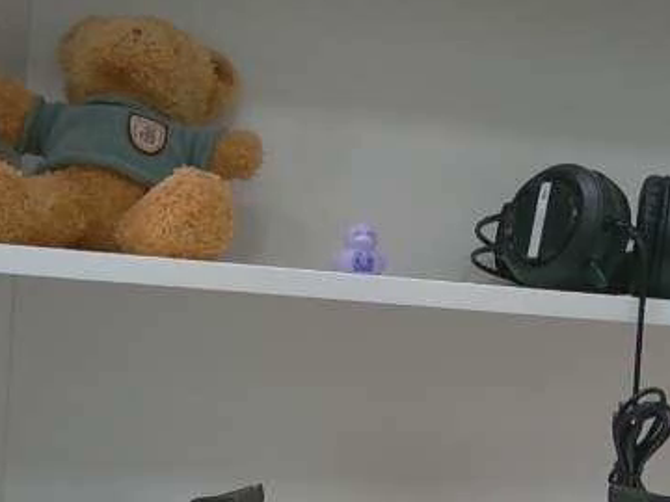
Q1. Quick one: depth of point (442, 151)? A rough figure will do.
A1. Its depth is about 29 inches.

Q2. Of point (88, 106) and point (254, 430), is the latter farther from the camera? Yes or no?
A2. Yes

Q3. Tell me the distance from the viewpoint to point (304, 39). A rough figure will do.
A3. 29 inches.

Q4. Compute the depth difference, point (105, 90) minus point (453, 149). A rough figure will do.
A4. Approximately -4 inches.

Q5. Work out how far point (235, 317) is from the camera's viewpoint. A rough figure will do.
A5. Around 28 inches.

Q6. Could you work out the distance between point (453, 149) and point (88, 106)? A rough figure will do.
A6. 13 inches or so.

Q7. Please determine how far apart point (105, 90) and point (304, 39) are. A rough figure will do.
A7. Roughly 8 inches in a straight line.

